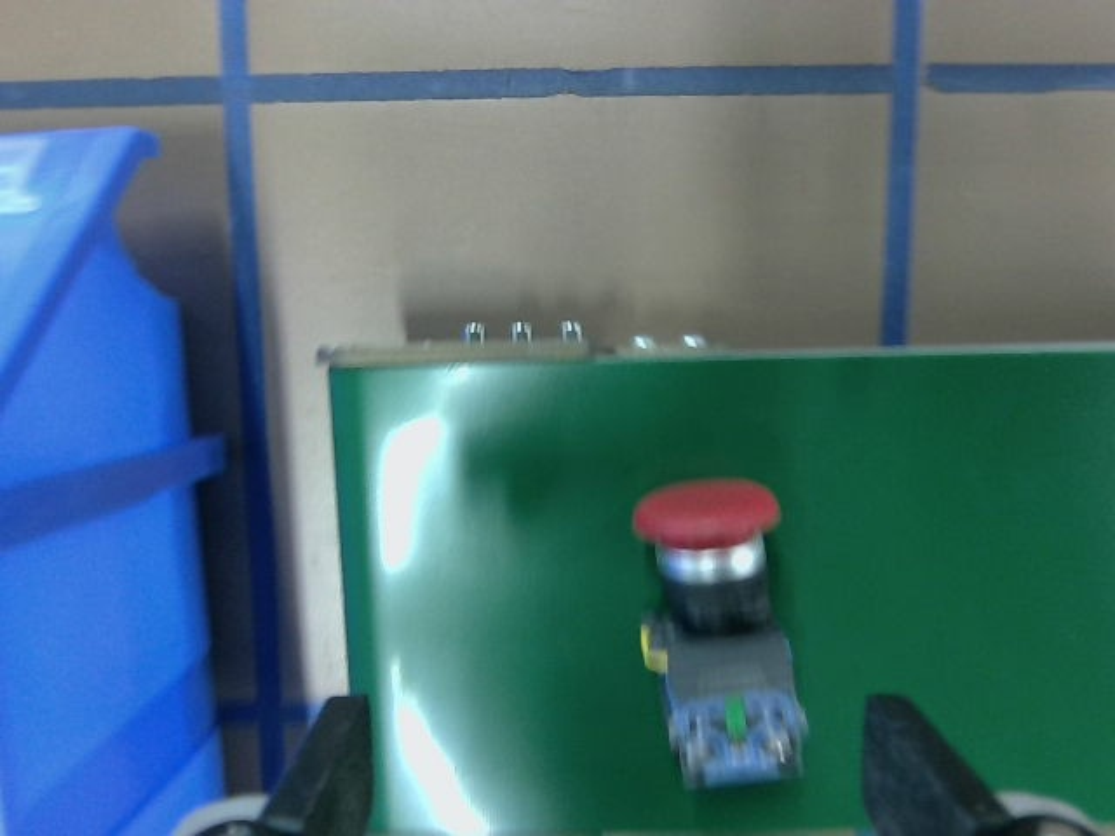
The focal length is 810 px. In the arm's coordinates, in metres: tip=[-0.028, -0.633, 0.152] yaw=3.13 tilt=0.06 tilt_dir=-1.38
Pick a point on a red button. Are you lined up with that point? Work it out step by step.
Red button: pixel (715, 512)
Where the gripper would land: (609, 597)
Gap right in the image ≈ 0.031 m
Gap up in the image ≈ 0.026 m
Image right, in the arm's axes = (cos(yaw), sin(yaw)) = (cos(3.13), sin(3.13)) = (-1.000, 0.012)
Image up, in the arm's axes = (-sin(yaw), cos(yaw)) = (-0.012, -1.000)
Move = gap right · image right + gap up · image up = 0.031 · (-1.000, 0.012) + 0.026 · (-0.012, -1.000) = (-0.031, -0.026) m
Target = tip + move = (-0.028, -0.633) + (-0.031, -0.026) = (-0.059, -0.659) m
Distance to move = √((-0.031)² + (-0.026)²) = 0.040 m
Lined up (within 0.02 m)? 0.040 ≥ 0.02, so no
